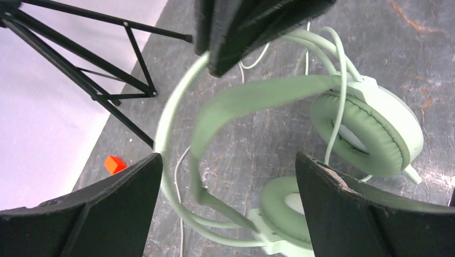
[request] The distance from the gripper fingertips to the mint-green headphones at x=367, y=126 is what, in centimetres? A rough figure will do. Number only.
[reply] 11
